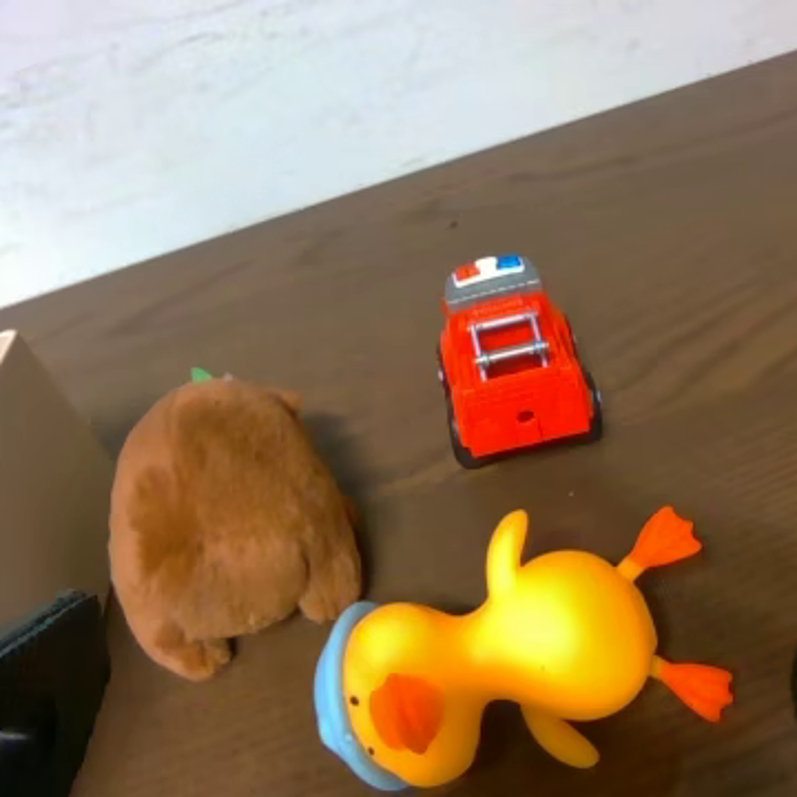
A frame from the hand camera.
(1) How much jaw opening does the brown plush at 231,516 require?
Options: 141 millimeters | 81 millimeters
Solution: 81 millimeters
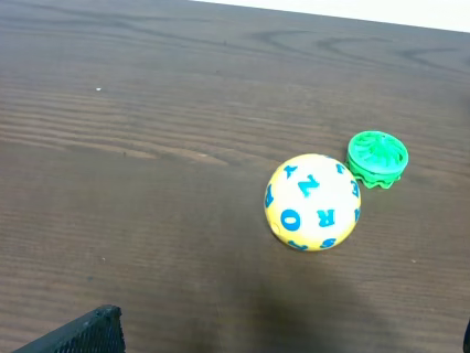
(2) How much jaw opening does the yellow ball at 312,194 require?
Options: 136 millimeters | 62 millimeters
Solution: 62 millimeters
